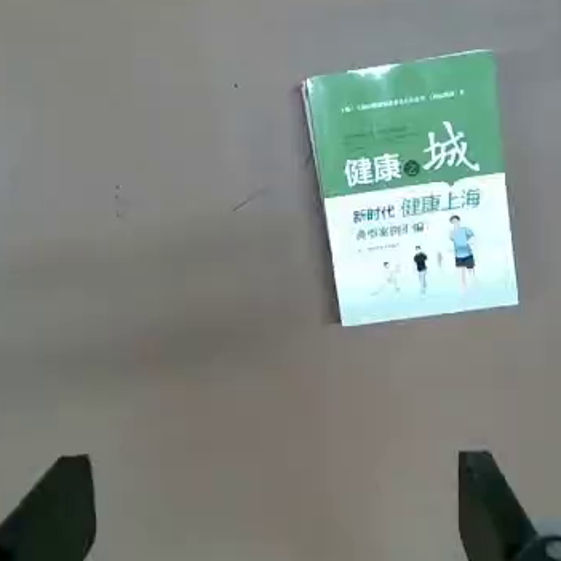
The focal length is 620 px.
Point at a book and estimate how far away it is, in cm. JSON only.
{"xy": [403, 133], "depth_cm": 57.4}
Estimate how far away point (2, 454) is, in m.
0.662
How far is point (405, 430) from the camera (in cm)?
66.2
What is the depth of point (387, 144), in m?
0.576
